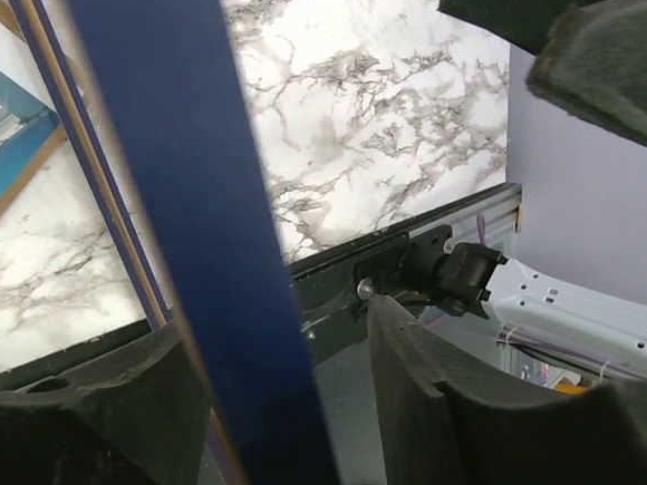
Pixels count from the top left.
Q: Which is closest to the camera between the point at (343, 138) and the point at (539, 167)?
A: the point at (343, 138)
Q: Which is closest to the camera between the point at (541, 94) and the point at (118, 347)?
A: the point at (541, 94)
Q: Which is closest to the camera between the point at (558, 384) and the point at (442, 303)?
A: the point at (442, 303)
